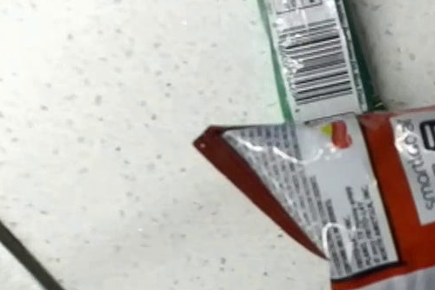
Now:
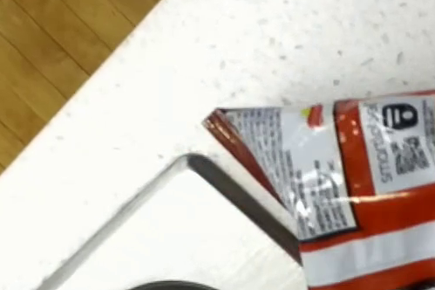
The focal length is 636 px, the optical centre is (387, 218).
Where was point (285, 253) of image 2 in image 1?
out of view
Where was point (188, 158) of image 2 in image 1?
out of view
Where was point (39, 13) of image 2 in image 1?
out of view
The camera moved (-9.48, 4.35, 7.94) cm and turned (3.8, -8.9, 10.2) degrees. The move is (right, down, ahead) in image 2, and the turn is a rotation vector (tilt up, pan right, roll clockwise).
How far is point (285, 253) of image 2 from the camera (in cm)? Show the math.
Same point in image 1: out of view, so can't triangulate
Depth by eye ~ 24.7 cm
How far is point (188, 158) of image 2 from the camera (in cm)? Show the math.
Same point in image 1: out of view, so can't triangulate
Depth by eye ~ 23.9 cm
